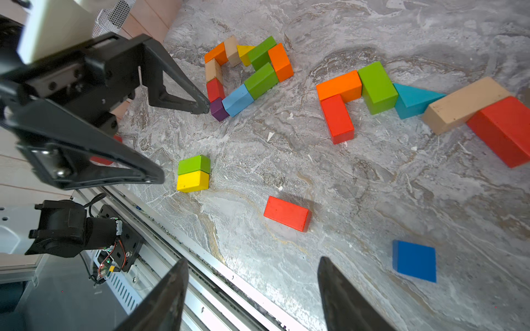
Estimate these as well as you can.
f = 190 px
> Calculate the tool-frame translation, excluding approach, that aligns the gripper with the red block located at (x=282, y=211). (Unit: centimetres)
Shift 3.8 centimetres to the right and 8.6 centimetres down.
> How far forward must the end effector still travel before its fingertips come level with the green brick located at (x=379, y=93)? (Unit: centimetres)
Roughly 20.4 centimetres ahead of the tips.
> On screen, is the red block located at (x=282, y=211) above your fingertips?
Yep.
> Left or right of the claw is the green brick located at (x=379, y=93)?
Looks like right.
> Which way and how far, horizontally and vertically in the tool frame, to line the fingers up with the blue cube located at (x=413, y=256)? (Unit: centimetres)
To line the gripper up with the blue cube located at (x=413, y=256) in its own frame, it should move 16.2 centimetres to the right and 7.7 centimetres down.
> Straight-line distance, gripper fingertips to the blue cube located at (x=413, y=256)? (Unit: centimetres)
About 19.1 centimetres.
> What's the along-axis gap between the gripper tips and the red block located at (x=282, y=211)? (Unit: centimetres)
I'd say 14.3 centimetres.
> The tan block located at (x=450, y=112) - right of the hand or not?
Yep
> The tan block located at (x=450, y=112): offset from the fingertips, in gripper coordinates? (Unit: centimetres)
The TCP reaches the tan block located at (x=450, y=112) after a tool-frame translation of 22.3 centimetres to the right, 4.2 centimetres up and 15.4 centimetres forward.
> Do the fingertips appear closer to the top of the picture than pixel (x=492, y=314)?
Yep.
